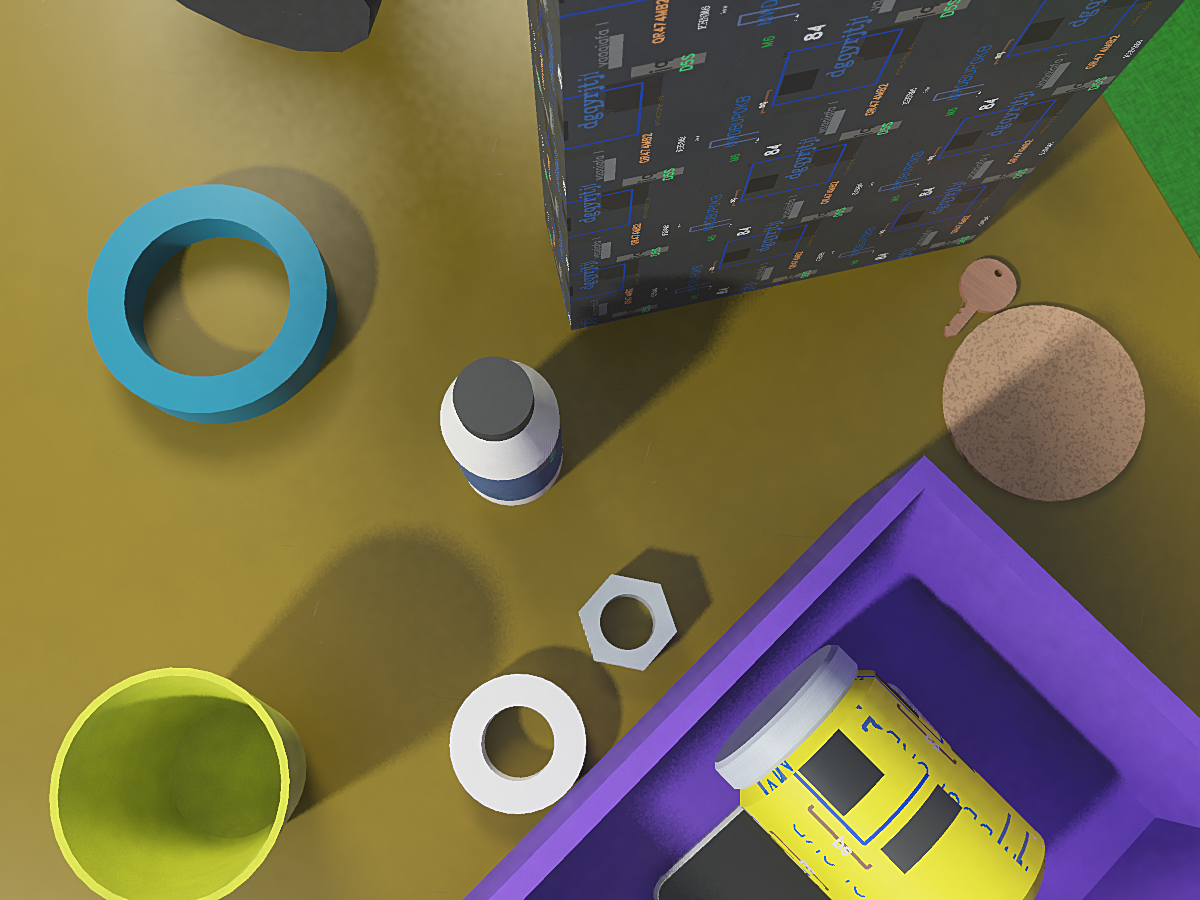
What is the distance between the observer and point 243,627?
21.99 inches

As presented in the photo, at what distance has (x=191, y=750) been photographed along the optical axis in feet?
1.786

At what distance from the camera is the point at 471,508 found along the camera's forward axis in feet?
1.870

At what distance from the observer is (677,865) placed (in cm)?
53.2

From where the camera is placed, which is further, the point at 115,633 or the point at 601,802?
the point at 115,633

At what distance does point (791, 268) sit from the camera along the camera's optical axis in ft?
1.867

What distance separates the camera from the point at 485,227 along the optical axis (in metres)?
0.596

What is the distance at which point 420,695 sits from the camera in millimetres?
554

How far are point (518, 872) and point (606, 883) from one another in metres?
0.123

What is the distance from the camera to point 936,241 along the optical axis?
58.0 cm

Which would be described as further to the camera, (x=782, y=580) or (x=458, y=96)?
(x=458, y=96)

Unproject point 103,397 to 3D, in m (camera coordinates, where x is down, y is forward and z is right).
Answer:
(-0.025, 0.578, -0.235)

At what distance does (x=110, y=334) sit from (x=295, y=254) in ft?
0.299

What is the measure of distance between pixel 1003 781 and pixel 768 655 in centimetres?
11.8

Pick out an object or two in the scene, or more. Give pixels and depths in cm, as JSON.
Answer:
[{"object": "key", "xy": [982, 291], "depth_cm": 58.9}, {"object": "bottle", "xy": [503, 430], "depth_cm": 45.2}]

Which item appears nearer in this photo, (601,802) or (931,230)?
(601,802)

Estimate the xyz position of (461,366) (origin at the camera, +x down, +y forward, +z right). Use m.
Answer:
(-0.040, 0.583, -0.066)

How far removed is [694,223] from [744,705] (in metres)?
0.218
